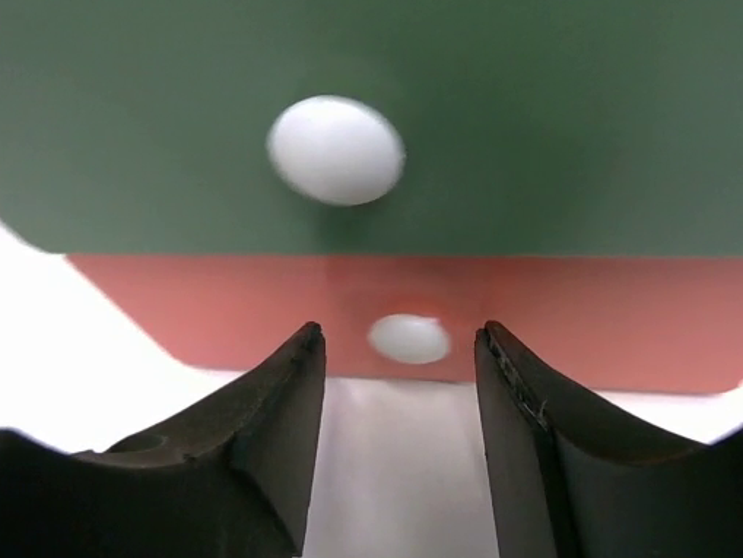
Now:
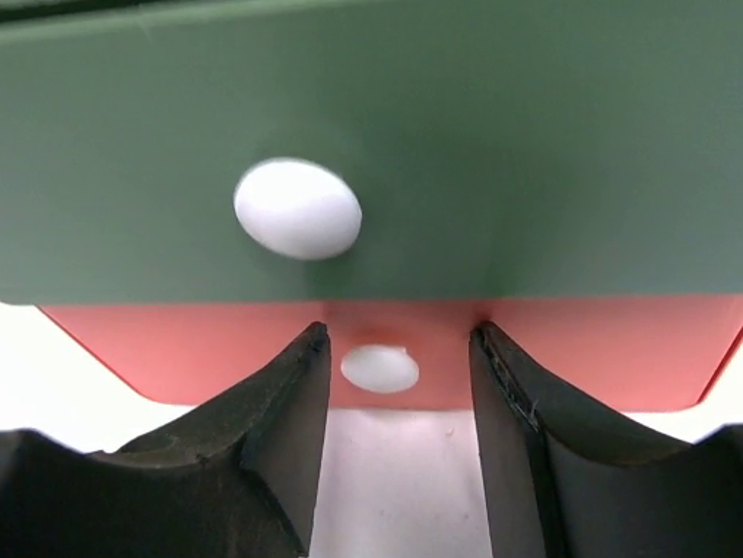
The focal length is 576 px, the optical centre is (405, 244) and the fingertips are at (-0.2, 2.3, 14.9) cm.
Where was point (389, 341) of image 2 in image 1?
[420, 305]
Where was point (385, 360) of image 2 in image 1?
[414, 328]
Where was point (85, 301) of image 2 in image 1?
[109, 251]
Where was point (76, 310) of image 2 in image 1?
[102, 260]
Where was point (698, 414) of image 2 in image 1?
[734, 401]
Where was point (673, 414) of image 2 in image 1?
[707, 399]
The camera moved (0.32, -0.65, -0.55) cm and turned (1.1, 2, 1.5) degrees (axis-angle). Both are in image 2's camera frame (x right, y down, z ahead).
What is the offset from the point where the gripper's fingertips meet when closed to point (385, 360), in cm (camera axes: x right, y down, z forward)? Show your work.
Match in image 1: (414, 328)
Lens distortion: small
With the camera's turn undone = (414, 328) rotated by (-1.1, -2, -1.5) degrees = (396, 339)
Shift in y = 339 - 360 = -21 px
Pixels from centre = 339 - 244 = 95 px
Depth = (focal length × move down - pixels from centre × move ahead) / shift = (576 × (-0.65) - 95 × (-0.55)) / (-21) = (-374.4 - (-52.25)) / (-21) = -322.15 / (-21) = 15.3 cm
Right of the camera = (x - centre x) × depth / focal length = (385 - 405) × 15.3 / 576 = -0.5 cm
Down from the camera = (y - centre y) × depth / focal length = (360 - 244) × 15.3 / 576 = 3.1 cm
Offset = (right, down, depth) - fingertips = (-0.5, 3.1, 15.3) - (-0.2, 2.3, 14.9) = (-0.3, 0.8, 0.4) cm
Would the fingertips close on that exact spot? yes
